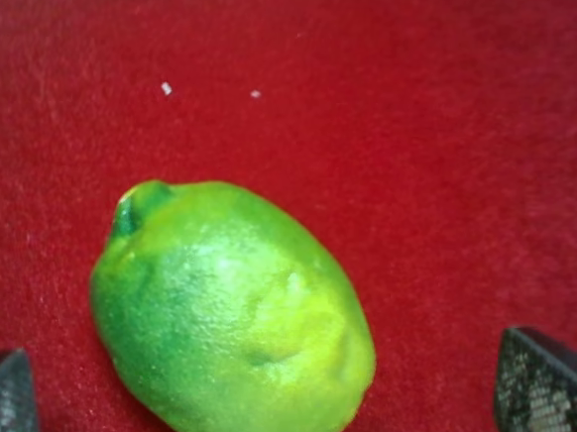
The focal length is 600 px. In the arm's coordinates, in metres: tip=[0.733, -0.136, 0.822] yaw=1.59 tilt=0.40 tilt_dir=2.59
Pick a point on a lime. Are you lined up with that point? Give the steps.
Lime: pixel (231, 317)
Spot straight below the gripper: (257, 348)
Offset right in the picture ≈ -0.006 m
Offset up in the picture ≈ 0.007 m
Picture right, in the arm's axes = (cos(yaw), sin(yaw)) = (cos(1.59), sin(1.59)) = (-0.019, 1.000)
Picture up, in the arm's axes = (-sin(yaw), cos(yaw)) = (-1.000, -0.019)
Move = offset right × picture right + offset up × picture up = -0.006 × (-0.019, 1.000) + 0.007 × (-1.000, -0.019) = (-0.007, -0.006) m
Target = tip + move = (0.733, -0.136) + (-0.007, -0.006) = (0.726, -0.142) m
Length of the move = √((-0.007)² + (-0.006)²) = 0.009 m
Lined up (within 0.02 m)? 0.009 < 0.02, so yes
